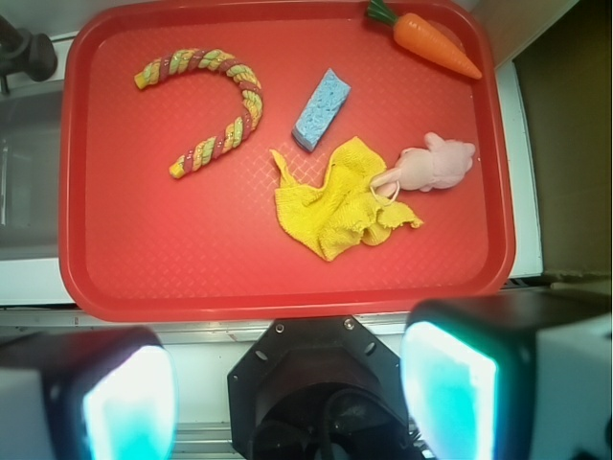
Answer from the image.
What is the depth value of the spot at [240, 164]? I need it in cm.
Around 29.4 centimetres
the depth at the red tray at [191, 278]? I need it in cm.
Around 28.6 centimetres
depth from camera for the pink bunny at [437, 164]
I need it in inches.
Around 10.5 inches
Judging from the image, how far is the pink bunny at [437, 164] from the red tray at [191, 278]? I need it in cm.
Around 23.9 centimetres
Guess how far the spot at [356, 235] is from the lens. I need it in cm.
Around 24.7 centimetres
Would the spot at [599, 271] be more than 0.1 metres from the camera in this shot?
Yep
